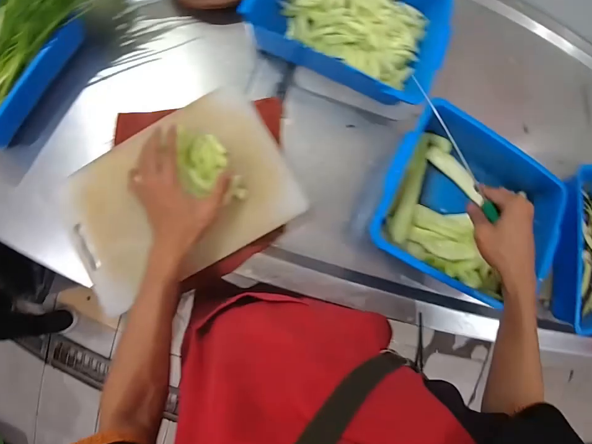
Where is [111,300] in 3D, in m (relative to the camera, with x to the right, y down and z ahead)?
(-0.284, 0.127, 0.533)

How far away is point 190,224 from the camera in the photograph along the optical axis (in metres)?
0.483

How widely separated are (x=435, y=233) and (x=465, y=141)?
0.157 m

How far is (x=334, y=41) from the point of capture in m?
0.552

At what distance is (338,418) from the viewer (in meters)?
0.266

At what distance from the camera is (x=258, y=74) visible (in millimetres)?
580

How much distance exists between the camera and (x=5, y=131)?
50.1 cm

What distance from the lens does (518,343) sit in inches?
14.90

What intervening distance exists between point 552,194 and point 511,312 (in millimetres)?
274

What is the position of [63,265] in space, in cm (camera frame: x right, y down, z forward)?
(-37.1, 7.9, 53.0)

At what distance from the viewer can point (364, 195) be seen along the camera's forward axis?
60.2cm

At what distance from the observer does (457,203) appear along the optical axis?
0.600 m

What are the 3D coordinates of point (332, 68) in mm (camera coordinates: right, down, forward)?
(54, -227, 535)

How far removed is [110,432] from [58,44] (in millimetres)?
542

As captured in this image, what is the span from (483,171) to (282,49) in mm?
395

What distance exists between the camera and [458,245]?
561mm
